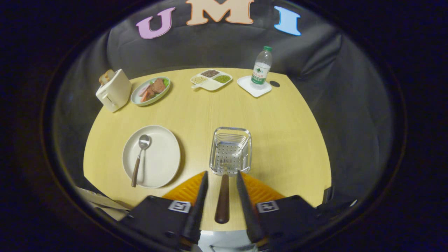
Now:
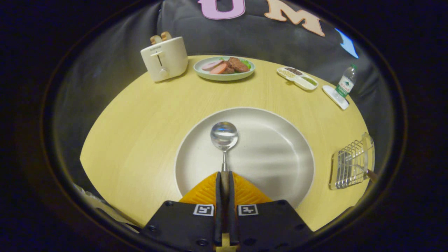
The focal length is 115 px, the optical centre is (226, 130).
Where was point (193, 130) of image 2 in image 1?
[129, 144]
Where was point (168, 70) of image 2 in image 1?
[116, 104]
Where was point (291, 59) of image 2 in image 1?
[217, 58]
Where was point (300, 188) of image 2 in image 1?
[178, 169]
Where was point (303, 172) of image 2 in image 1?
[180, 160]
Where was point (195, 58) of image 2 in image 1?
[137, 81]
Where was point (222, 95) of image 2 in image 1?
[145, 116]
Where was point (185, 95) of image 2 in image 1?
[128, 120]
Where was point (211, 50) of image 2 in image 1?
[151, 68]
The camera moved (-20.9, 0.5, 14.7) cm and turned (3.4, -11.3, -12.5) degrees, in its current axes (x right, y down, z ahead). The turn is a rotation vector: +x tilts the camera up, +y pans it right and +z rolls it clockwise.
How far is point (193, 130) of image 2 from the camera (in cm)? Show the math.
Same point in image 1: (129, 144)
Lens distortion: too large to triangulate
Estimated depth ≈ 18.0 cm
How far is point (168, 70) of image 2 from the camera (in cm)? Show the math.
Same point in image 1: (116, 104)
Lens distortion: too large to triangulate
Estimated depth ≈ 30.1 cm
